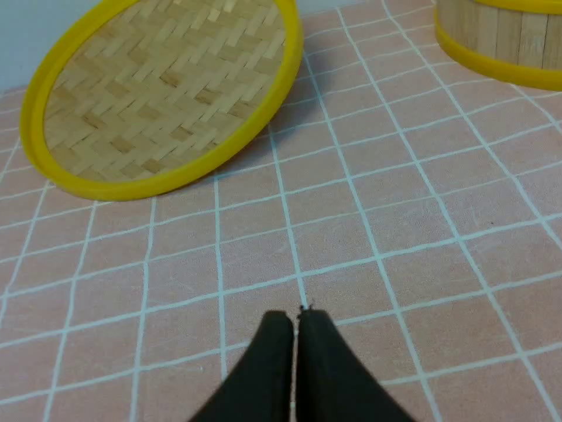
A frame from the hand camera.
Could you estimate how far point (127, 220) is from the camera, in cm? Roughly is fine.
40cm
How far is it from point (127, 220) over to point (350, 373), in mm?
335mm
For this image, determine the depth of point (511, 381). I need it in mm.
263mm
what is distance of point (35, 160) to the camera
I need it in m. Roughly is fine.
0.44m
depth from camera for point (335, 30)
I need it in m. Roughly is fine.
0.54m
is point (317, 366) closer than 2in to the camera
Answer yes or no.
No
